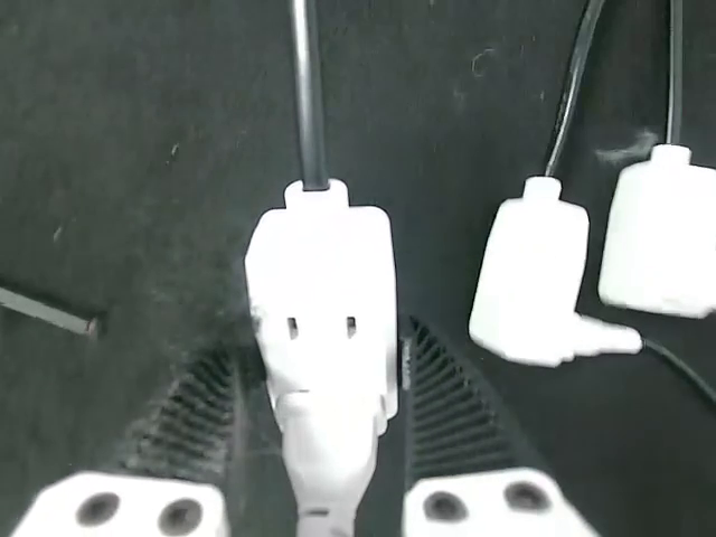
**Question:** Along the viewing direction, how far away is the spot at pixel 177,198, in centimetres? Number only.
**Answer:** 17.7

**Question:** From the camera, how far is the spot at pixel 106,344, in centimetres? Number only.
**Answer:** 17.8

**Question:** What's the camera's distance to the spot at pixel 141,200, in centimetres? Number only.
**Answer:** 17.7

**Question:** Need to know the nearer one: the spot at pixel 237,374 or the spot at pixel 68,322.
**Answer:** spot at pixel 237,374

